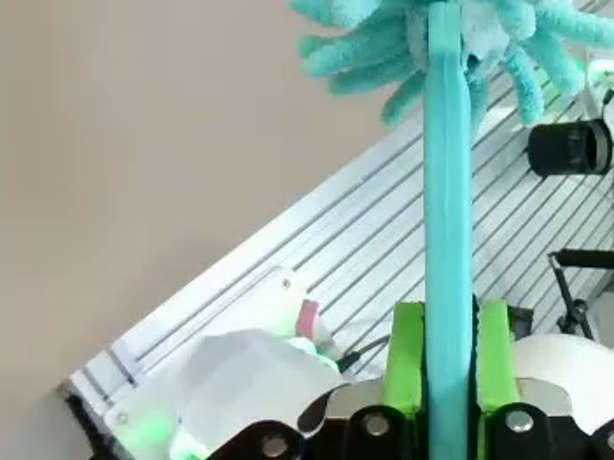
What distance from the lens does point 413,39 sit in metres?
0.14

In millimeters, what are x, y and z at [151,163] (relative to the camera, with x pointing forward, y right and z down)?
(431, -109, -45)

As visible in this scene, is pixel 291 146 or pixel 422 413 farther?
pixel 291 146

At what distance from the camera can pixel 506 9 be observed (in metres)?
0.12

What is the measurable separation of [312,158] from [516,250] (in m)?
0.48

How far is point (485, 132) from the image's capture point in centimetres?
82.1

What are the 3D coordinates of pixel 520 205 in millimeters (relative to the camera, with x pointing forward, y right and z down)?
(870, 303, -32)

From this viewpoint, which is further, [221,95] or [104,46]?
[221,95]

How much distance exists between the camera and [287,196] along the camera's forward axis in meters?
0.49

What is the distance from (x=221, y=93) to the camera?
0.46 metres

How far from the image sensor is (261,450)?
101 millimetres

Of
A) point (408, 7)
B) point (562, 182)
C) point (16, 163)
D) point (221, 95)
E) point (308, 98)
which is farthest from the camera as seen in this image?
point (562, 182)

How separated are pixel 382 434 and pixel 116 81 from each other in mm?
366

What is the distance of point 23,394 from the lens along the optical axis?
38.7cm

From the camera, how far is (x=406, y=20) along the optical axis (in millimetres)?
141

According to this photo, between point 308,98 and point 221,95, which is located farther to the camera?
point 308,98

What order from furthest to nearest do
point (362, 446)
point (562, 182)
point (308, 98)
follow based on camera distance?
point (562, 182) → point (308, 98) → point (362, 446)

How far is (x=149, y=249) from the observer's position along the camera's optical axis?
43.4 centimetres

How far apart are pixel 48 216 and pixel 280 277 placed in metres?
0.29

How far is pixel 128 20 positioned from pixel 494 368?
0.38 metres

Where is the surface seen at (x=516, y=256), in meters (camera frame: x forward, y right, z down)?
(0.869, 0.297, 0.040)

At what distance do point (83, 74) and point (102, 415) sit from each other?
0.32 metres

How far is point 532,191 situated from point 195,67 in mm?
609
